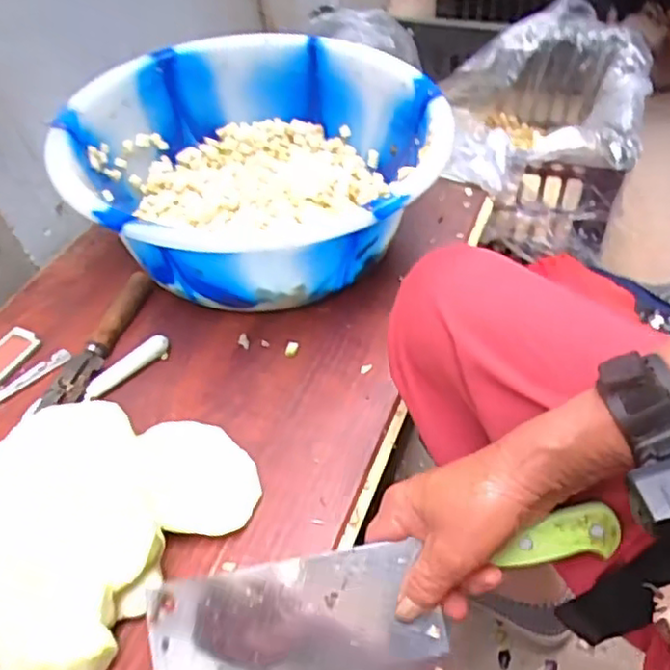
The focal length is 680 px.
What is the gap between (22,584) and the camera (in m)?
0.44

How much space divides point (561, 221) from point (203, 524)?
22.71 inches

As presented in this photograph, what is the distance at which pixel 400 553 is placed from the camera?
15.98 inches

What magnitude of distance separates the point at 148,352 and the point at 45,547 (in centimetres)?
19.7

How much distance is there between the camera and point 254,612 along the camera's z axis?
409 millimetres

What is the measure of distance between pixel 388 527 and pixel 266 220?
376 mm

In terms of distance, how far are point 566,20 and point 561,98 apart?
0.11 m

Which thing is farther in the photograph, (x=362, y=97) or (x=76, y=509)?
(x=362, y=97)

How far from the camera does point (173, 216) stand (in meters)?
0.72

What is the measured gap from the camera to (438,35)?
41.74 inches

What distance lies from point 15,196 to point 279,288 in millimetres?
317

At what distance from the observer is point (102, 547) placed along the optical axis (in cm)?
45.7

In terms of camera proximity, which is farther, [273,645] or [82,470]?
[82,470]

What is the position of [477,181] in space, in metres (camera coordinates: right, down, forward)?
(0.165, -0.177, 0.781)

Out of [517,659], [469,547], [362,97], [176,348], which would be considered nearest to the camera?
[469,547]

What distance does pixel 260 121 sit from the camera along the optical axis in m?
0.81

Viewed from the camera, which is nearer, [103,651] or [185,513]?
[103,651]

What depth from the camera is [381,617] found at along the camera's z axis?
40.2 cm

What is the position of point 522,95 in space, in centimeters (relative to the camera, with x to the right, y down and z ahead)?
(29.6, -37.6, 106.4)

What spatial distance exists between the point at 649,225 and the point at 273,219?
2.401 ft

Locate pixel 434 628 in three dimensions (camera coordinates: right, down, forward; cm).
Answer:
(5.8, 17.3, 39.8)

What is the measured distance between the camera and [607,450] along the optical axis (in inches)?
13.94

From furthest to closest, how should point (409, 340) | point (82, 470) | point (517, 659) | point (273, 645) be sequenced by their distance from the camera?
1. point (517, 659)
2. point (82, 470)
3. point (409, 340)
4. point (273, 645)
